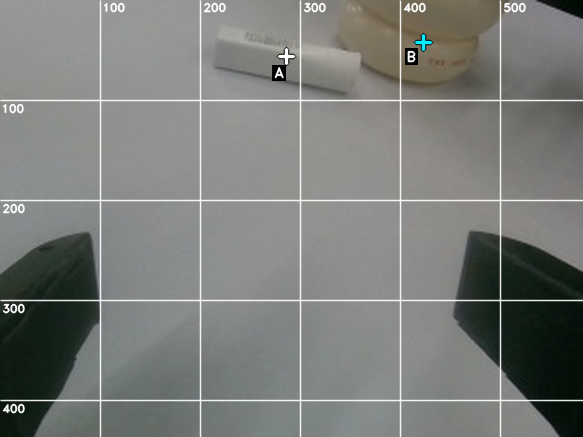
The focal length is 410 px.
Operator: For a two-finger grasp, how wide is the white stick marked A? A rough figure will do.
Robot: Best guess: 1 inch.
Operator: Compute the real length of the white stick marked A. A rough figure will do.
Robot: That's around 3 inches.
